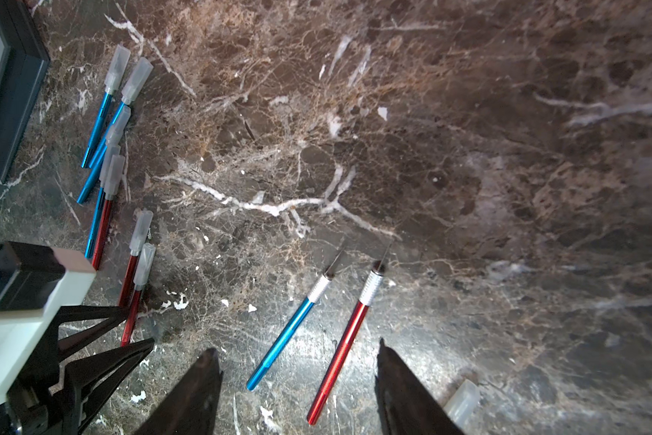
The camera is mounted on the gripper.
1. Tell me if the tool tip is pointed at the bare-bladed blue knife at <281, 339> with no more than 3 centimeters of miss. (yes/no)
No
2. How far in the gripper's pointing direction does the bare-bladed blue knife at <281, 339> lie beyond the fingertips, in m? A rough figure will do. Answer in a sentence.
The forward distance from the fingertips along the tool axis to the bare-bladed blue knife at <281, 339> is 0.07 meters.
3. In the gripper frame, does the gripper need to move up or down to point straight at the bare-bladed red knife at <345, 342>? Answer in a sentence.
In the end effector's frame, the vertical direction toward the bare-bladed red knife at <345, 342> is down.
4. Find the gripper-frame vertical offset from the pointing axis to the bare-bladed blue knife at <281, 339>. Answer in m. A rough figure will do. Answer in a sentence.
For the arm to point straight at the bare-bladed blue knife at <281, 339>, its up/down shift in the gripper frame is 0.07 meters down.
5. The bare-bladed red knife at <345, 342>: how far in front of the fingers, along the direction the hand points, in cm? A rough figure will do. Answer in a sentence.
Along where the gripper points, the separation between its tips and the bare-bladed red knife at <345, 342> is 5 centimeters.
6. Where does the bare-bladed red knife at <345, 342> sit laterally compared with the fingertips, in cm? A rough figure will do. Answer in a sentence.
The side offset from the fingertips to the bare-bladed red knife at <345, 342> works out to 3 centimeters to the right.
